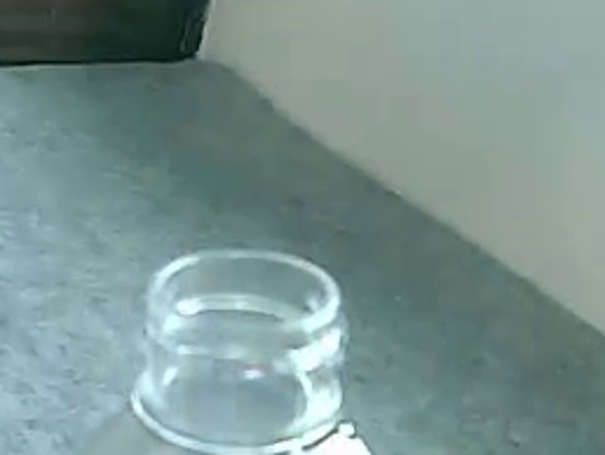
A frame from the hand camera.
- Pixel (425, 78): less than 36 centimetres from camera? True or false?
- false
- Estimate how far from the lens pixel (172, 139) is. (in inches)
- ~25.0 inches
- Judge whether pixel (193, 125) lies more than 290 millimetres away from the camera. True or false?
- true
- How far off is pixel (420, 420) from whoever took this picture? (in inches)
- ~17.3 inches
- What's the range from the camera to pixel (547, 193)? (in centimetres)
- ~56.4 centimetres
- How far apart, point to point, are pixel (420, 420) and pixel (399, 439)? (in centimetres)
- ~1.9 centimetres
